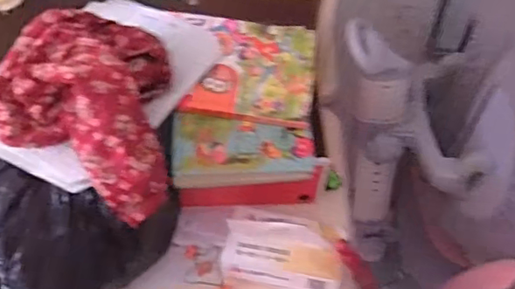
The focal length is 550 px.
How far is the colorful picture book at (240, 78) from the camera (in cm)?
76.6
